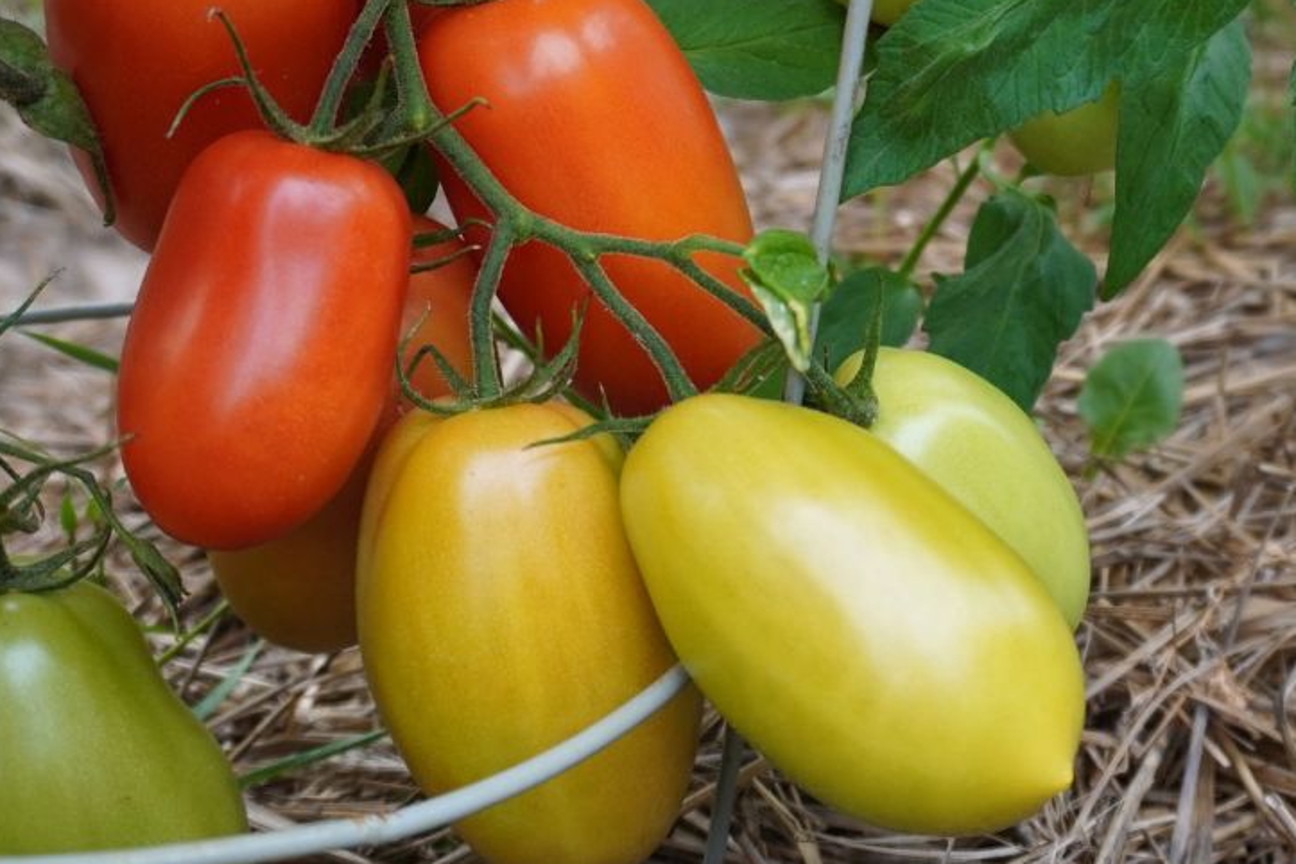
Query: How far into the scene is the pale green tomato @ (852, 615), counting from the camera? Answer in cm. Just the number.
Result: 39.0
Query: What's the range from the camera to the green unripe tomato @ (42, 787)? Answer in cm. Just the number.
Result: 40.8
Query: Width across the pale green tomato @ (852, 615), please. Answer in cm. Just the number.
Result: 4.4
